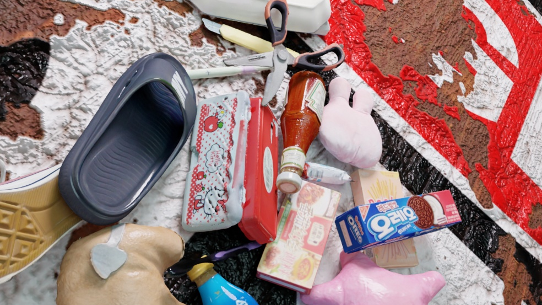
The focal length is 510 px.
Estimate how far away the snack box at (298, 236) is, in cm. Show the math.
Edge pixels: (316, 184), (282, 286)
Physical size parallel to the image plane ≈ 14.6 cm
Size in the image = sqrt((316 - 282)^2 + (286 - 184)^2) = 108 px
Depth = focal length * physical size / size in the image = 510 * 14.6 / 108 = 68.9 cm
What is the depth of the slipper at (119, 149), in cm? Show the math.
Edge pixels: (181, 64), (79, 217)
Physical size parallel to the image plane ≈ 21.3 cm
Size in the image = sqrt((181 - 79)^2 + (217 - 64)^2) = 184 px
Depth = focal length * physical size / size in the image = 510 * 21.3 / 184 = 59.0 cm
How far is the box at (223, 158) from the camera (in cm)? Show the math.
Edge pixels: (241, 91), (225, 228)
Physical size parallel to the image plane ≈ 18.5 cm
Size in the image = sqrt((241 - 225)^2 + (228 - 91)^2) = 138 px
Depth = focal length * physical size / size in the image = 510 * 18.5 / 138 = 68.4 cm
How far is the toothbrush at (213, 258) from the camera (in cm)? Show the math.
Edge pixels: (164, 275), (255, 241)
Physical size parallel to the image plane ≈ 11.6 cm
Size in the image = sqrt((255 - 164)^2 + (275 - 241)^2) = 97 px
Depth = focal length * physical size / size in the image = 510 * 11.6 / 97 = 61.0 cm
